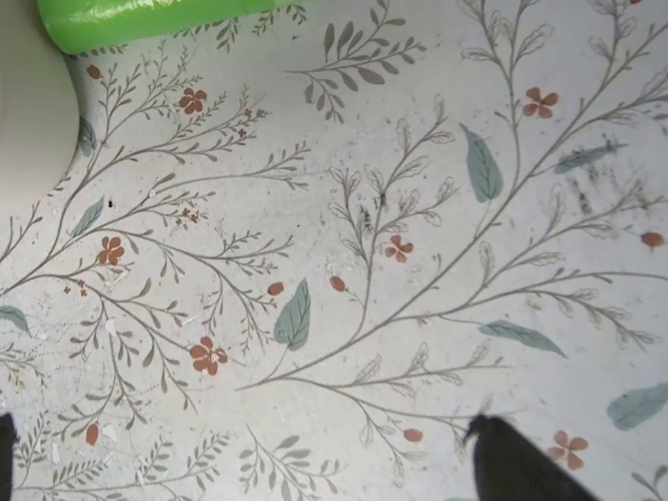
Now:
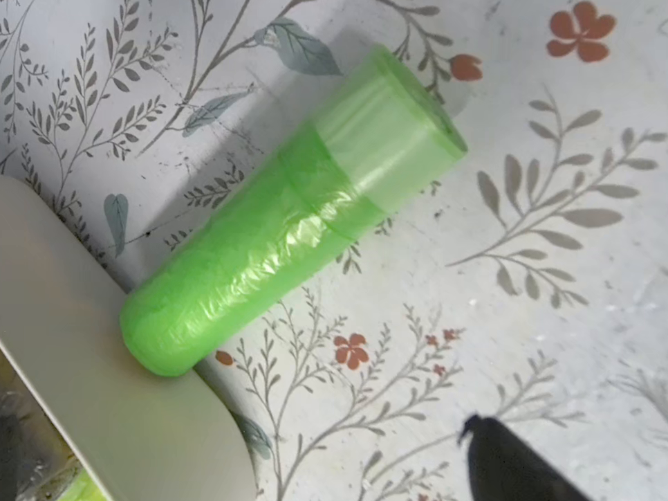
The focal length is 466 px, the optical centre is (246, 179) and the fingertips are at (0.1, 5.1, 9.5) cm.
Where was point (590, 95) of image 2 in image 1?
[406, 10]
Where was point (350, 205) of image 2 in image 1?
out of view
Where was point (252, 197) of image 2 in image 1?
out of view
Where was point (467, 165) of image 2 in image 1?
[327, 15]
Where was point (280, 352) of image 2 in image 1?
[141, 83]
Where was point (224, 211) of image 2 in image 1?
out of view
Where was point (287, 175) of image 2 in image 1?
out of view
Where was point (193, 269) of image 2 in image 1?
out of view
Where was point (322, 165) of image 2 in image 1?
out of view
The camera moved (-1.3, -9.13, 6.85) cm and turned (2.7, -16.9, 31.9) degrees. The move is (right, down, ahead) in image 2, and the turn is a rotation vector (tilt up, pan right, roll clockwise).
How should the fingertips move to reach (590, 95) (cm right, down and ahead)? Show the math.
In image 1: (406, 10)
Lens distortion: small
With the camera's turn undone = (406, 10) rotated by (-2.7, 16.9, -31.9) degrees = (440, -89)
Parallax in y = -89 - 95 = -184 px
Pixels from centre = -89 - 179 = -268 px
Depth = (focal length * move down - pixels from centre * move ahead) / parallax = (466 * (-9.13) - (-268) * 6.85) / (-184) = (-4254.58 - (-1835.8)) / (-184) = -2418.78 / (-184) = 13.1 cm
Right of the camera ≈ 9.7 cm
Down from the camera ≈ -2.2 cm
Offset = (right, down, depth) - fingertips = (9.7, -2.2, 13.1) - (0.1, 5.1, 9.5) = (9.6, -7.3, 3.6) cm
Would the fingertips close on that exact spot? no
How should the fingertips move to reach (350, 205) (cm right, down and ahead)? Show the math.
In image 1: out of view, so can't triangulate
Estimated depth ≈ 14.3 cm
Right of the camera = (x - centre x) * depth / focal length = (350 - 246) * 14.3 / 466 = 3.2 cm
Down from the camera = (y - centre y) * depth / focal length = (205 - 179) * 14.3 / 466 = 0.8 cm
Offset = (right, down, depth) - fingertips = (3.2, 0.8, 14.3) - (0.1, 5.1, 9.5) = (3.1, -4.3, 4.8) cm
Would the fingertips close on that exact spot? no
